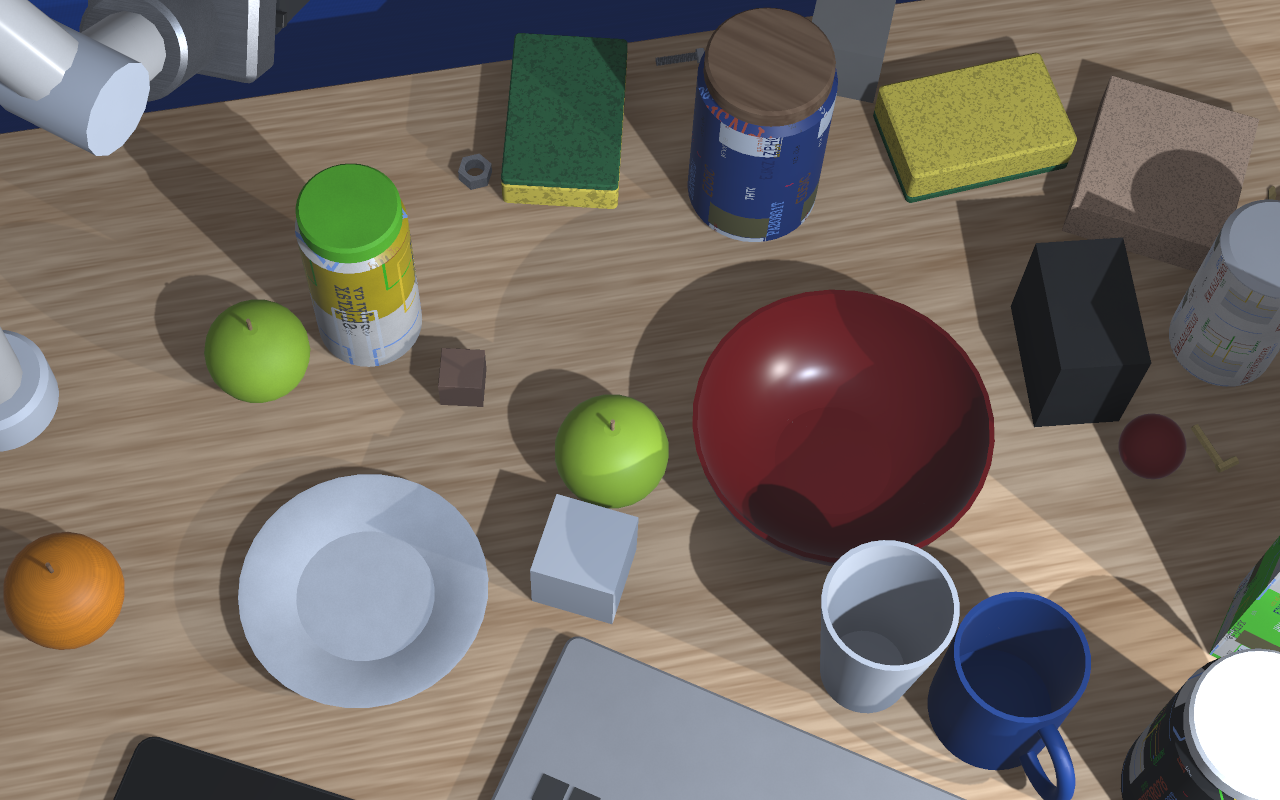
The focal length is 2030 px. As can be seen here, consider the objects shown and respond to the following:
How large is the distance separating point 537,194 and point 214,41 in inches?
9.73

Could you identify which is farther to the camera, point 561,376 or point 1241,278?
point 561,376

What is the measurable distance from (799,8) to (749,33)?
44.1 centimetres

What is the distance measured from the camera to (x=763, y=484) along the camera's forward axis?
122.1cm

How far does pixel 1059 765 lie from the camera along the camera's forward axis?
1.077 m

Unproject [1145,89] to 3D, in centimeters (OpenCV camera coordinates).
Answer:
(33.0, -20.3, 132.2)

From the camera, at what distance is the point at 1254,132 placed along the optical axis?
1310 millimetres

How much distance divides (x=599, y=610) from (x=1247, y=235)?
0.433m

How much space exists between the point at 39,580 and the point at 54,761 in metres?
0.105

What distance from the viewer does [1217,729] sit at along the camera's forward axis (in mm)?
1025

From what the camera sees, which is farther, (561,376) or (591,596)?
(561,376)

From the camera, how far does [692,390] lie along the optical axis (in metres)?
1.254

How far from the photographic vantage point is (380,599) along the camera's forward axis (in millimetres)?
1184

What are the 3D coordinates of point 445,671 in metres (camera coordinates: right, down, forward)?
(-0.111, 0.154, 1.154)

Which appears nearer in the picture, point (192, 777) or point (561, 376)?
point (192, 777)

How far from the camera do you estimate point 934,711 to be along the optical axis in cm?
115.0

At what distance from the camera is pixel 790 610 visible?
119.3cm
